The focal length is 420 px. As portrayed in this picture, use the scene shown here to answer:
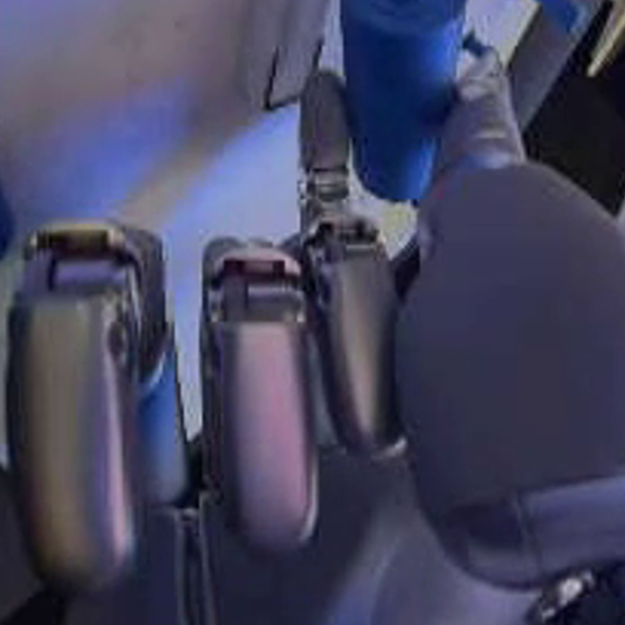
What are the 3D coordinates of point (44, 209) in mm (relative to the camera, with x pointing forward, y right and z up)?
(98, -71, 17)

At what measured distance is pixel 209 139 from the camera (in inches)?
4.90

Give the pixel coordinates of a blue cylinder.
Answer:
[405,56]

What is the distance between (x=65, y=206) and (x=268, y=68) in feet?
0.210

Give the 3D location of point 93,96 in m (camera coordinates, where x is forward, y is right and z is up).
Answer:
(0.086, -0.053, 0.037)

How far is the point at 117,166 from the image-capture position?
0.106 meters

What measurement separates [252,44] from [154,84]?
30 millimetres

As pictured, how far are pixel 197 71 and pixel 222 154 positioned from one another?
0.109 ft

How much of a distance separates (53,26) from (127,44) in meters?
0.018

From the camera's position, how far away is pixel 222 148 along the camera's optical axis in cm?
13.1

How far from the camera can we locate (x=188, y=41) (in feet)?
0.305

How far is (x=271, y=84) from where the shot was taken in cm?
11.2

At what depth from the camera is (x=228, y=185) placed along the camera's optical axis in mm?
148

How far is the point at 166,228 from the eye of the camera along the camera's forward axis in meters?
0.140

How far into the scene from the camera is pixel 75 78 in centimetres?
7.9
